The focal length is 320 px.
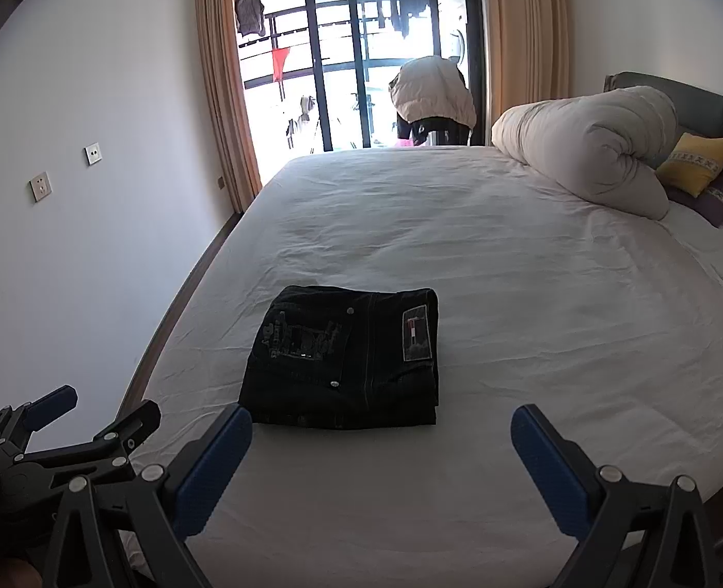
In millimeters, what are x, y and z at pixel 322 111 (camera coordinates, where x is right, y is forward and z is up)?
(-333, 2341, 1515)

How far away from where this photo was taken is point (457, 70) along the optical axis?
1790 mm

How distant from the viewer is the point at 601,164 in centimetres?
71.7

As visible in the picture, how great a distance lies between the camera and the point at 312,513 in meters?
0.255

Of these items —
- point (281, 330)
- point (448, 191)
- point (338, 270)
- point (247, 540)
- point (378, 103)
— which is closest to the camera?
point (247, 540)

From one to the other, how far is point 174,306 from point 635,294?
6.527ft

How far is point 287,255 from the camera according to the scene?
644 mm

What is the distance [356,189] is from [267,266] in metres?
0.446

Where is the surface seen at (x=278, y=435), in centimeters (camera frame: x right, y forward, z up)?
(-9.5, 32.9, -15.9)

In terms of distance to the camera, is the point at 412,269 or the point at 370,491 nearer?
the point at 370,491

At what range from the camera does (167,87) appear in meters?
1.315

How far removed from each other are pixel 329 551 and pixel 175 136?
2.051 metres

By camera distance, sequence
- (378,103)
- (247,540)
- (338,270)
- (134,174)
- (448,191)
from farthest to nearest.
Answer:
(378,103), (134,174), (448,191), (338,270), (247,540)

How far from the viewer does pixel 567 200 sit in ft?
2.779

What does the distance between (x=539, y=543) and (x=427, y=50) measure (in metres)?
2.934

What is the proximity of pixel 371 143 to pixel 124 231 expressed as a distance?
2.054 m

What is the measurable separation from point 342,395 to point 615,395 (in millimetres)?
355

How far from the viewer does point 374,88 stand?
228.0 centimetres

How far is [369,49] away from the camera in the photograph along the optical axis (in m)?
2.089

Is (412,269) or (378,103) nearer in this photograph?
(412,269)

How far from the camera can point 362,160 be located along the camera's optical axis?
1.255 meters

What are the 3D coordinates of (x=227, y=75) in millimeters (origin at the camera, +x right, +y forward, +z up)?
(-976, 1767, 1580)

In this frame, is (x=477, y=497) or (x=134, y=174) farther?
(x=134, y=174)
